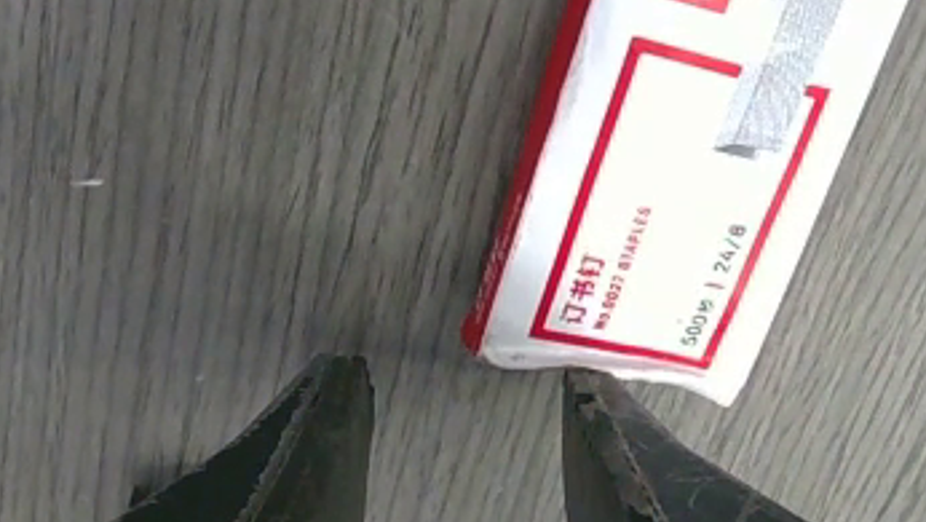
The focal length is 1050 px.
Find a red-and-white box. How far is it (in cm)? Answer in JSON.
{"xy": [734, 14], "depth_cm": 12.5}
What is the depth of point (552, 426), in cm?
16.3
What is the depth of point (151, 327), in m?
0.15
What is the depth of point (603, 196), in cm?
13.4
